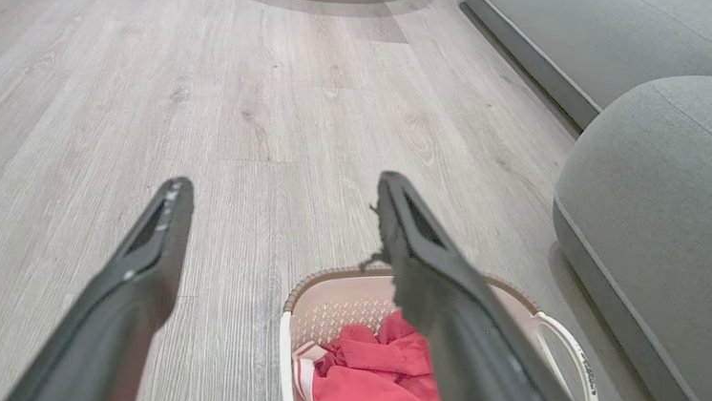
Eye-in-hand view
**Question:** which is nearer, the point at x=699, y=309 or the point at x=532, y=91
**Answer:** The point at x=699, y=309 is in front.

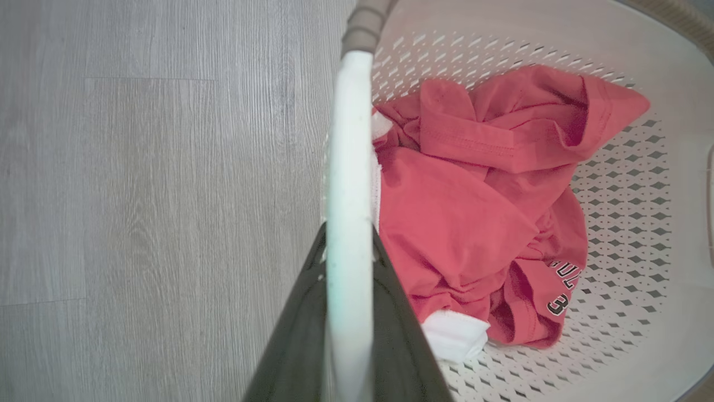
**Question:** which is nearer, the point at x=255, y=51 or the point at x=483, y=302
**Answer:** The point at x=483, y=302 is in front.

